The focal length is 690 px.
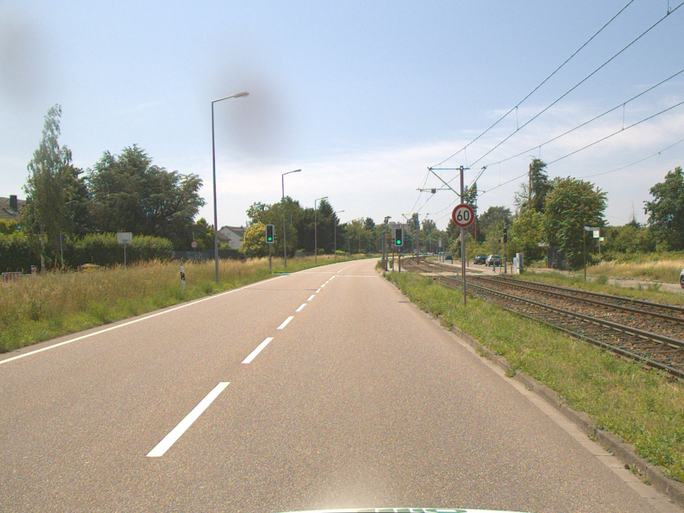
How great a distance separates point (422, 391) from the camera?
7.45 metres

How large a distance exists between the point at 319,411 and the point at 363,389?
0.97m

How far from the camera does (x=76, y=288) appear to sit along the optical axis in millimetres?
17875

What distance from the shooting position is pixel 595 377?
7.74 metres

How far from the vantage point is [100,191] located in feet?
237

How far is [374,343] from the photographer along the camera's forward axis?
38.0ft

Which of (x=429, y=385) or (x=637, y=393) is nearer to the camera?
(x=637, y=393)

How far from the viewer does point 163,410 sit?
6.65 meters

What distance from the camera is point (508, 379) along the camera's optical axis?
26.6 feet

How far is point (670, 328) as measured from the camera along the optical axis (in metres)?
15.5

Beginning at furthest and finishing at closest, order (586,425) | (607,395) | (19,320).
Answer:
1. (19,320)
2. (607,395)
3. (586,425)

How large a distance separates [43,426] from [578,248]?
58131 mm

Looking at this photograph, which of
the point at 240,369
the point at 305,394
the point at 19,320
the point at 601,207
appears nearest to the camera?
the point at 305,394

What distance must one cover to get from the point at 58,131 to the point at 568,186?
4168 cm

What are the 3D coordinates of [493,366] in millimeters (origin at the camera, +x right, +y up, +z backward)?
(2010, -1393, -9075)

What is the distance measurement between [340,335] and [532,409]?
6434mm

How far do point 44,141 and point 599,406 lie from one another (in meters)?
49.4

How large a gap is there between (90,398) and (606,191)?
60.4 metres

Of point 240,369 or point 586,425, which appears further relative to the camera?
point 240,369

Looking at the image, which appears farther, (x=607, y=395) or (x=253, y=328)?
(x=253, y=328)

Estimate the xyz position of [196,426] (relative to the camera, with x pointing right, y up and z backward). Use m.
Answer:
(-1.25, -1.39, -6.01)

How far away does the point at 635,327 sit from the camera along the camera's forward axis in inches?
596

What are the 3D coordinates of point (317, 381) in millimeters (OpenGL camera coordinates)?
(-279, -1394, -8092)
